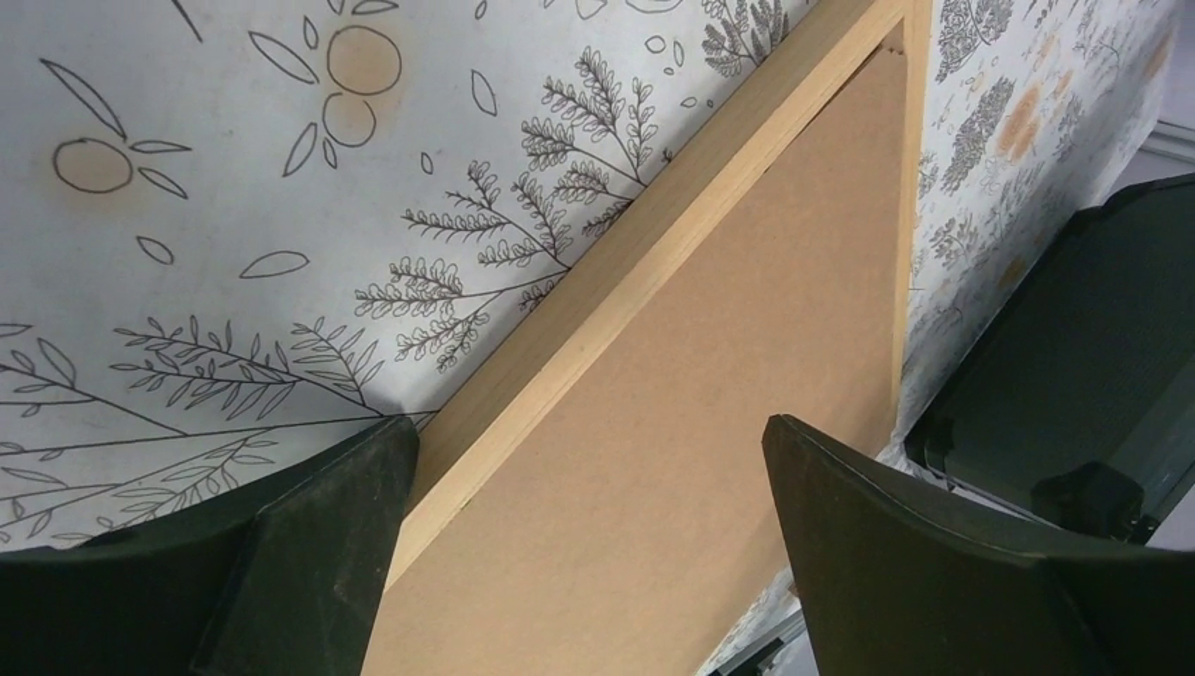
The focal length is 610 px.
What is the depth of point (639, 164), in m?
0.16
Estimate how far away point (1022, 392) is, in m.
0.55
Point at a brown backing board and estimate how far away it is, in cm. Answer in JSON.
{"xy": [550, 351], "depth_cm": 15.5}
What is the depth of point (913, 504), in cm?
8.7
